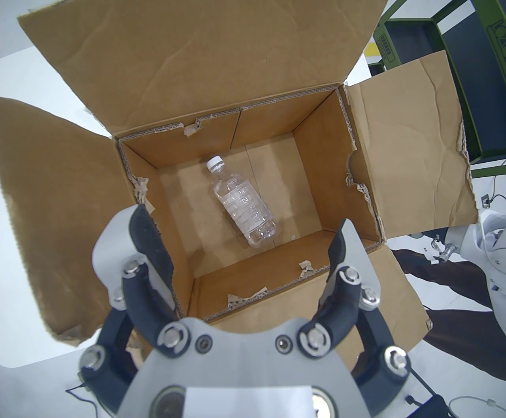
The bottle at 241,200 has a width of 64 mm.
